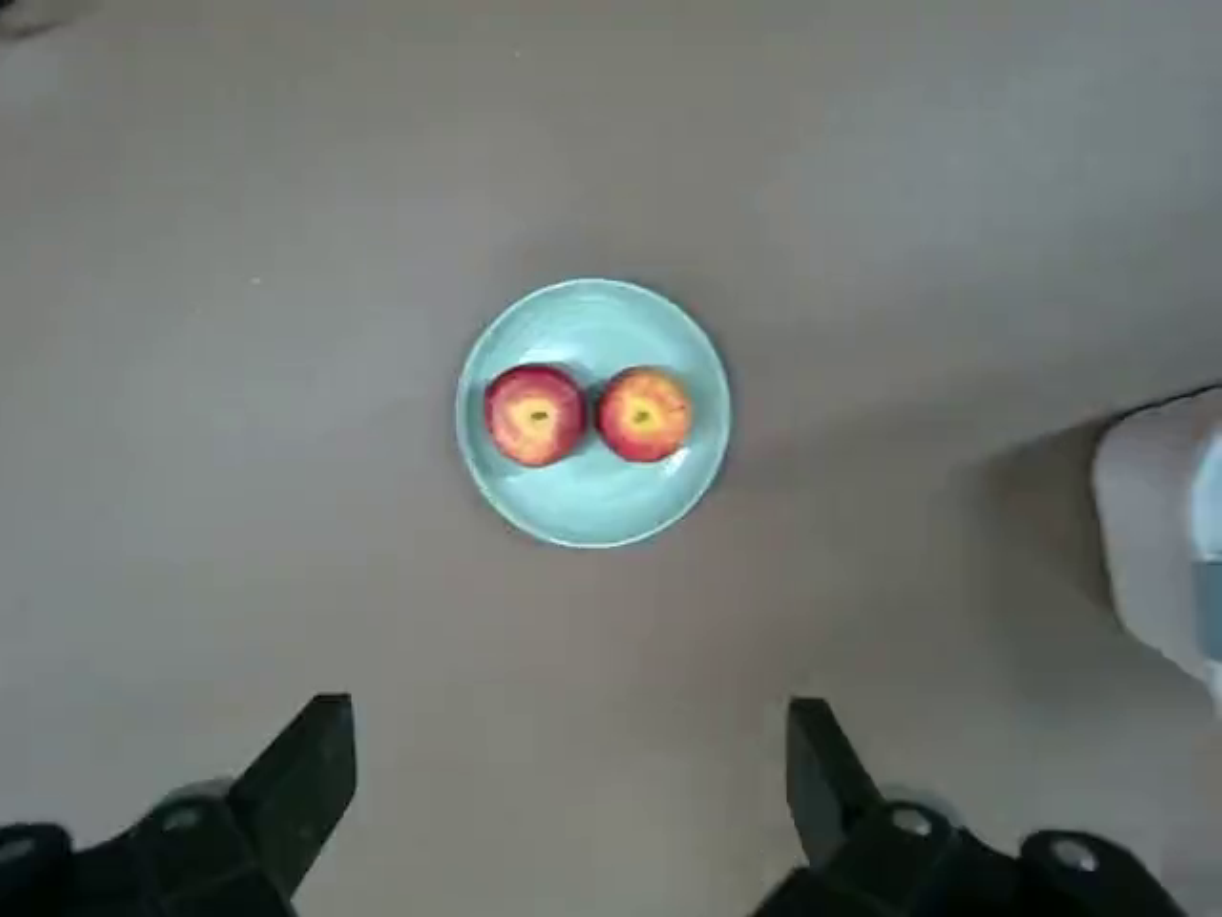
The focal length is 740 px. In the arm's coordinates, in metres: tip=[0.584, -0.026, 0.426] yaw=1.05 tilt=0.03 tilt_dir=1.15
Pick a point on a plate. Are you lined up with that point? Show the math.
Plate: at (596, 505)
Where the gripper would land: (597, 468)
Gap right in the image ≈ 0.000 m
Gap up in the image ≈ -0.028 m
Image right, in the arm's axes = (cos(yaw), sin(yaw)) = (cos(1.05), sin(1.05)) = (0.498, 0.867)
Image up, in the arm's axes = (-sin(yaw), cos(yaw)) = (-0.867, 0.498)
Move = gap right × image right + gap up × image up = 0.000 × (0.498, 0.867) + (-0.028) × (-0.867, 0.498) = (0.024, -0.014) m
Target = tip + move = (0.584, -0.026) + (0.024, -0.014) = (0.608, -0.040) m
Distance to move = √(0.024² + (-0.014)²) = 0.028 m
Lined up (within 0.02 m)? 0.028 ≥ 0.02, so no
